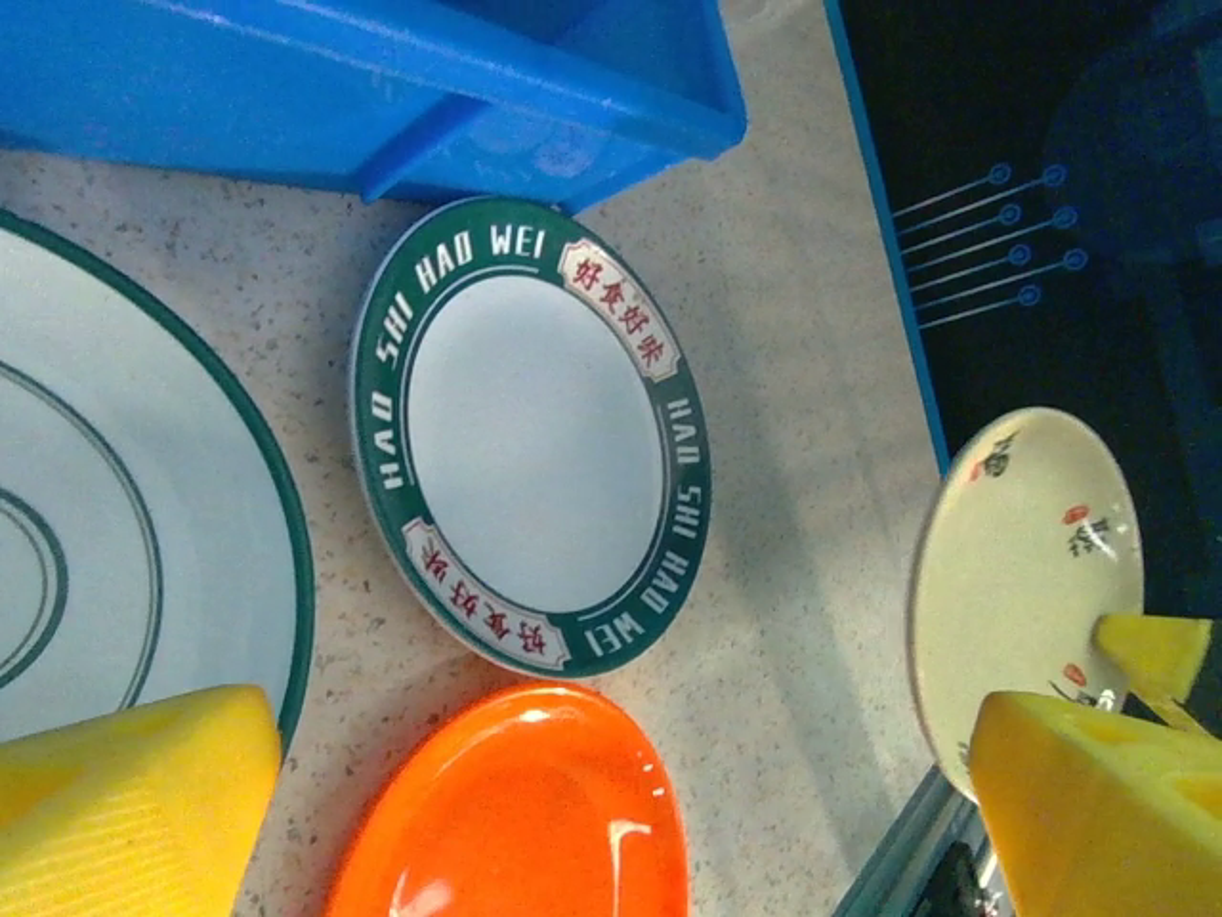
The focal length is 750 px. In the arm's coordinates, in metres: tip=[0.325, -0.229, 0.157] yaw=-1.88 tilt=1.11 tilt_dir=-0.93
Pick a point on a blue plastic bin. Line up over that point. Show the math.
Blue plastic bin: at (541, 100)
Going straight down, the gripper lands at: (182, 719)
Offset right in the image ~ 0.022 m
Offset up in the image ~ 0.150 m
Image right, in the arm's axes = (cos(yaw), sin(yaw)) = (cos(-1.88), sin(-1.88)) = (-0.304, -0.953)
Image up, in the arm's axes = (-sin(yaw), cos(yaw)) = (0.953, -0.304)
Move = offset right * image right + offset up * image up = 0.022 * (-0.304, -0.953) + 0.150 * (0.953, -0.304) = (0.136, -0.067) m
New position = tip + move = (0.325, -0.229) + (0.136, -0.067) = (0.461, -0.296) m
Distance to move = sqrt(0.136**2 + (-0.067)**2) = 0.152 m
Already lined up (within 0.02 m)? 0.152 >= 0.02, so no
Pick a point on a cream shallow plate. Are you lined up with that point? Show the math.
Cream shallow plate: at (1028, 553)
Going straight down, the gripper lands at: (182, 719)
Offset right in the image ~ 0.268 m
Offset up in the image ~ 0.068 m
Image right, in the arm's axes = (cos(yaw), sin(yaw)) = (cos(-1.88), sin(-1.88)) = (-0.304, -0.953)
Image up, in the arm's axes = (-sin(yaw), cos(yaw)) = (0.953, -0.304)
Move = offset right * image right + offset up * image up = 0.268 * (-0.304, -0.953) + 0.068 * (0.953, -0.304) = (-0.017, -0.276) m
New position = tip + move = (0.325, -0.229) + (-0.017, -0.276) = (0.308, -0.505) m
Distance to move = sqrt((-0.017)**2 + (-0.276)**2) = 0.277 m
Lined up (within 0.02 m)? 0.277 >= 0.02, so no
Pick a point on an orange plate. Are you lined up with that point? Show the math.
Orange plate: at (537, 807)
Going straight down, the gripper lands at: (182, 719)
Offset right in the image ~ 0.118 m
Offset up in the image ~ -0.026 m
Image right, in the arm's axes = (cos(yaw), sin(yaw)) = (cos(-1.88), sin(-1.88)) = (-0.304, -0.953)
Image up, in the arm's axes = (-sin(yaw), cos(yaw)) = (0.953, -0.304)
Move = offset right * image right + offset up * image up = 0.118 * (-0.304, -0.953) + (-0.026) * (0.953, -0.304) = (-0.061, -0.105) m
New position = tip + move = (0.325, -0.229) + (-0.061, -0.105) = (0.264, -0.334) m
Distance to move = sqrt((-0.061)**2 + (-0.105)**2) = 0.121 m
Lined up (within 0.02 m)? 0.121 >= 0.02, so no
